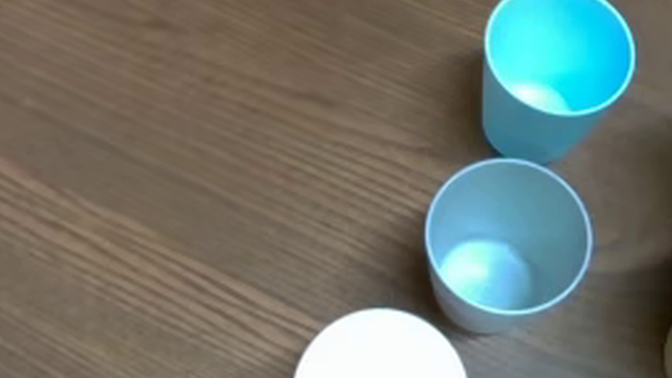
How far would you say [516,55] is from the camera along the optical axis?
454mm

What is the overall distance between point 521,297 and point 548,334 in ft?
0.084

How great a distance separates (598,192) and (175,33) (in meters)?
0.270

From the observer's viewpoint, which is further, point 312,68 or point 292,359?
point 312,68

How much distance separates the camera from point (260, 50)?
1.663 ft

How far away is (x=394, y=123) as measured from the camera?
0.484 m

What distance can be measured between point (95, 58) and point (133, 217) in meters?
0.106

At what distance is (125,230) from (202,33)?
131mm

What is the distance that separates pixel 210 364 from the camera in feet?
1.411

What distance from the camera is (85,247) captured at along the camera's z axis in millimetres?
459

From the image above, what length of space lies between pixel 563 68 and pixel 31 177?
0.305 meters

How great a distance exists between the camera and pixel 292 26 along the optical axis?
1.685 feet

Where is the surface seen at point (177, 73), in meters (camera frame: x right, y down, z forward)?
(-0.091, -0.067, 0.502)

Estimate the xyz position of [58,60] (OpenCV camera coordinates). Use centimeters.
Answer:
(-16.1, -7.4, 50.7)

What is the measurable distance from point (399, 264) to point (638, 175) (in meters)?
0.153

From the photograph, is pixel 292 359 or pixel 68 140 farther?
pixel 68 140

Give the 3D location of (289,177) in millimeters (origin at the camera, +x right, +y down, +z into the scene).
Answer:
(-25, -6, 472)

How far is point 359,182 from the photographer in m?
0.469

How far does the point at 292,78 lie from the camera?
1.635 ft

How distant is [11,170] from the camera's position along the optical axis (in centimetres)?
48.0
